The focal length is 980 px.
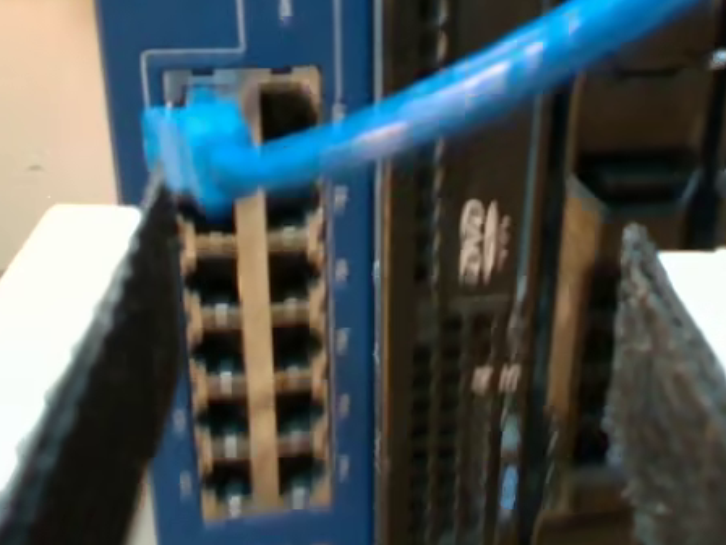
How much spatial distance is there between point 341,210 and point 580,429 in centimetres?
6.3

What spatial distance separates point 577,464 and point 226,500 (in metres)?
0.072

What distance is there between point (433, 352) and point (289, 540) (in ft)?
0.183

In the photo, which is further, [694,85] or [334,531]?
[334,531]

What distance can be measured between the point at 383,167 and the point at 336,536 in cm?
8.5

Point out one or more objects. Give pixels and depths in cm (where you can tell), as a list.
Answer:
- blue switch (140, 18): 16.1 cm
- cable (543, 49)

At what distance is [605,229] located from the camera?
17.1cm

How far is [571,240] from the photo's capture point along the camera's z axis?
6.90 inches

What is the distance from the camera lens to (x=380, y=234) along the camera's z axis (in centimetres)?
17.9

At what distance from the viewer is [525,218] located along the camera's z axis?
176mm

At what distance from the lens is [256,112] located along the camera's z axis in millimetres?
171

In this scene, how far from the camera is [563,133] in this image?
0.169 m

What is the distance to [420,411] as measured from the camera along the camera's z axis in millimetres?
194

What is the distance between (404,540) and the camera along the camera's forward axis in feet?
0.685

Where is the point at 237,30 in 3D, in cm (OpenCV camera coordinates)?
(-2.1, -4.0, 16.4)

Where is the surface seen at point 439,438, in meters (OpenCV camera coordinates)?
(0.015, 0.033, 0.196)
